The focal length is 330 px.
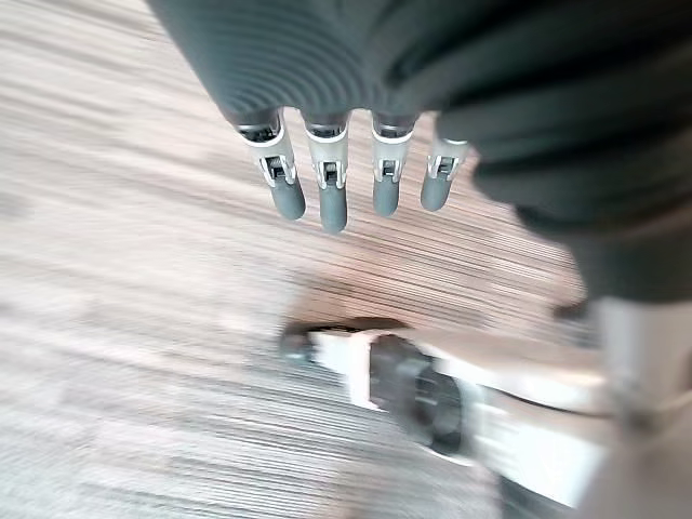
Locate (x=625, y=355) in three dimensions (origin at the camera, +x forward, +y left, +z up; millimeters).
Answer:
(94, -79, -25)

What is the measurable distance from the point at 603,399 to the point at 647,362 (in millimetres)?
44

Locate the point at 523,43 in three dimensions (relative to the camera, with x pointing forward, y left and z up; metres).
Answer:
(0.046, -0.024, 0.032)

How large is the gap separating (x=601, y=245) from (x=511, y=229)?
495 millimetres

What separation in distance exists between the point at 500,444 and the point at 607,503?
0.061 metres

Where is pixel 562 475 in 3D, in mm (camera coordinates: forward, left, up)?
(136, -87, -86)

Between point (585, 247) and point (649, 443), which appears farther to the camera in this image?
point (649, 443)

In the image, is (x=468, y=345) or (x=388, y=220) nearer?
(x=468, y=345)

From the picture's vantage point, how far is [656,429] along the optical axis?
0.105 m

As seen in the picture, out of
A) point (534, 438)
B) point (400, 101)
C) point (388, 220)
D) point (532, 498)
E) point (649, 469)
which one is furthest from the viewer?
point (388, 220)

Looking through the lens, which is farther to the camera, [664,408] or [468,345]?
[468,345]

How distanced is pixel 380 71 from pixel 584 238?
2.23 inches

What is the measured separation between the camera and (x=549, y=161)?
0.061 meters

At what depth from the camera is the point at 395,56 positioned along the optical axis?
53 millimetres

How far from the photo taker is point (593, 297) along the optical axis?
88 millimetres

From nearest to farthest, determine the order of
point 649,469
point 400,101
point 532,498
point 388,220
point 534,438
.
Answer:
1. point 400,101
2. point 649,469
3. point 534,438
4. point 532,498
5. point 388,220

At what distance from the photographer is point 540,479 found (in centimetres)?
14.6

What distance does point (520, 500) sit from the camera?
7.53 inches

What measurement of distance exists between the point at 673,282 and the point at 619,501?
84 mm

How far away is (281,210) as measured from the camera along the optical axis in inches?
6.08

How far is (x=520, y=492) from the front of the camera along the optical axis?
0.187 m

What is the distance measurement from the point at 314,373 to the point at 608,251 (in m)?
0.436

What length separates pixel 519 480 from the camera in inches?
6.33
